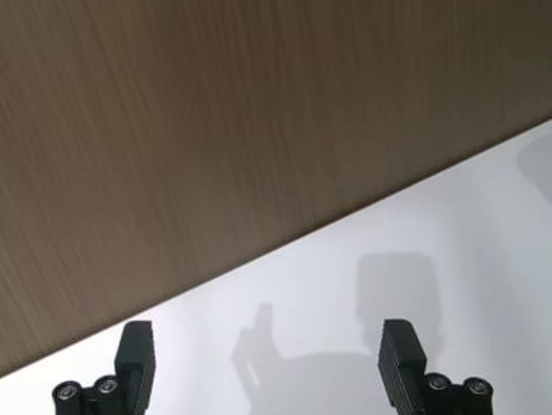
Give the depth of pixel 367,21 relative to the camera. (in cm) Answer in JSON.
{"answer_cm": 41.0}
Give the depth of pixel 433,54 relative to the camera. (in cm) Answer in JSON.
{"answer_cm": 45.2}
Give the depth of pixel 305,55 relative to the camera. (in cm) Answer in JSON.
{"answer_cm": 39.3}
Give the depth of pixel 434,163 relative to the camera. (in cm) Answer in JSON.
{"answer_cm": 49.9}
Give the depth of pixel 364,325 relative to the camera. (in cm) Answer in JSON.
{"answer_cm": 33.9}
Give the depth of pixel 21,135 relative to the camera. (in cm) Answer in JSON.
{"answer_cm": 31.7}
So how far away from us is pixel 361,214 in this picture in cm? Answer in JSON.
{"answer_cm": 45.8}
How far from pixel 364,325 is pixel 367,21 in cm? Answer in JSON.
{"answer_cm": 21.9}
